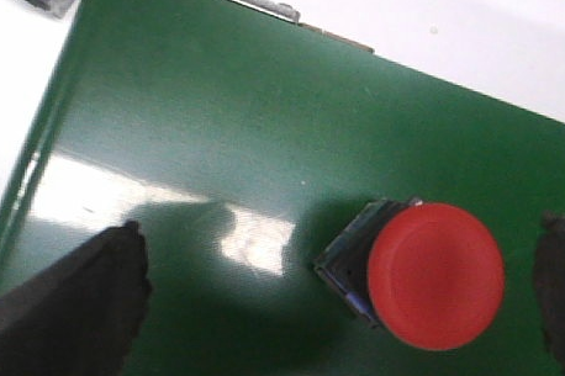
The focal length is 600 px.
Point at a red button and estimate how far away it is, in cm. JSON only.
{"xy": [436, 264], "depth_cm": 15.5}
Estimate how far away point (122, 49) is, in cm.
22.3
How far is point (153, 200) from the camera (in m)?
0.22
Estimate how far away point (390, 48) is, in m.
0.32
